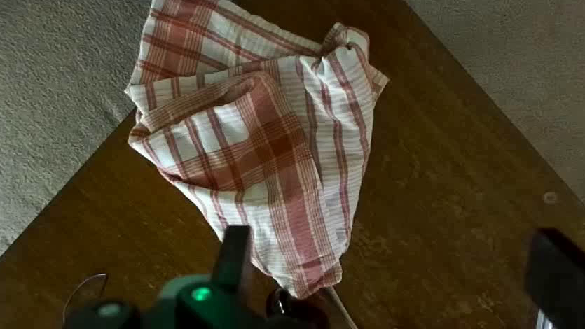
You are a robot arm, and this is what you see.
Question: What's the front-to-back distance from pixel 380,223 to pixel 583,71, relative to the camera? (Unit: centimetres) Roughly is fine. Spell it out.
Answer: sixty-four centimetres

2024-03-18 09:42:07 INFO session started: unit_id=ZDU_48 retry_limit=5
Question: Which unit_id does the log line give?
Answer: The unit_id in the log line is ZDU_48.

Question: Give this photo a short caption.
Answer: Checked cloth on brown surface

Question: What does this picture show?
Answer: A crumpled white and red checked cloth lies on a dark brown surface, with parts of a dark gripper at the edges of the view.

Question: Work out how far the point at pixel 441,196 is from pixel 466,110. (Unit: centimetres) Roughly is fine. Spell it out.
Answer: ten centimetres

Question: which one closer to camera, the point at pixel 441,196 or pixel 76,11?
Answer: the point at pixel 441,196

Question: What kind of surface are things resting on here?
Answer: They are on a dark brown, worn-looking flat surface with grey areas on either side.

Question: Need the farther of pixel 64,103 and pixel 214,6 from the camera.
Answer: pixel 64,103

